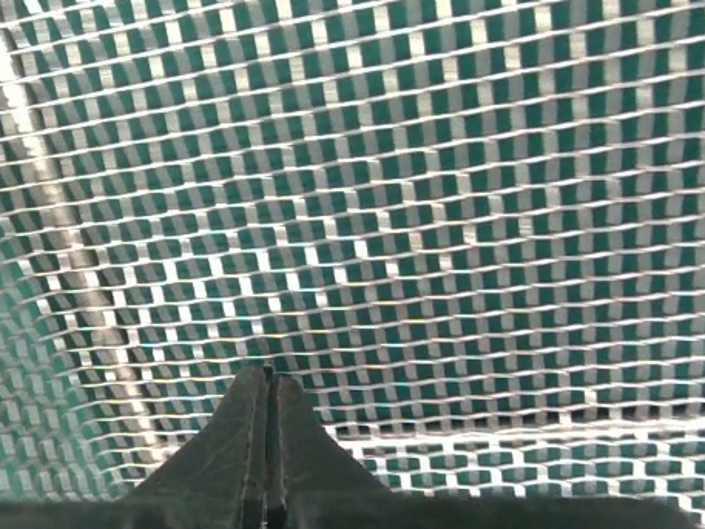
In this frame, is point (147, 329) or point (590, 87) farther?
point (147, 329)

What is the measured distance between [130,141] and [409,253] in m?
0.062

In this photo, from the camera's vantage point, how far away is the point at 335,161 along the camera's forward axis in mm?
133

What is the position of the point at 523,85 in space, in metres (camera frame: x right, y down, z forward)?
(0.030, -0.032, 0.125)

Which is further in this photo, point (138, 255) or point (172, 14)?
point (138, 255)

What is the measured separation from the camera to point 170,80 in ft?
0.422

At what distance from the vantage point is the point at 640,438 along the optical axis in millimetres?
152

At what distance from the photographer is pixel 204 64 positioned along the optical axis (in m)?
0.127

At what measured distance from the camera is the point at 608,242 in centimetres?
13.6

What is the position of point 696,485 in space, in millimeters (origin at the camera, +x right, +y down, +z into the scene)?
(77, 50, 156)

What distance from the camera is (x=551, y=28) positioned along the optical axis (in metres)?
0.121

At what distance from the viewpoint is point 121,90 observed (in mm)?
130

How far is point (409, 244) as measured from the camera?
0.139m

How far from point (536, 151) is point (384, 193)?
0.095ft

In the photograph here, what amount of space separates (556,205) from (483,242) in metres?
0.015

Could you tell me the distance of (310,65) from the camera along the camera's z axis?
12.6 cm

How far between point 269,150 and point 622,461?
0.344ft

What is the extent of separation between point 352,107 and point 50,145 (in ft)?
0.208

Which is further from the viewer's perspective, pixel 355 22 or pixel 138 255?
pixel 138 255

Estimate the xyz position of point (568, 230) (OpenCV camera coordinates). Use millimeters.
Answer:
(41, -6, 135)

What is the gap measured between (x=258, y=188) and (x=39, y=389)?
6.8 cm
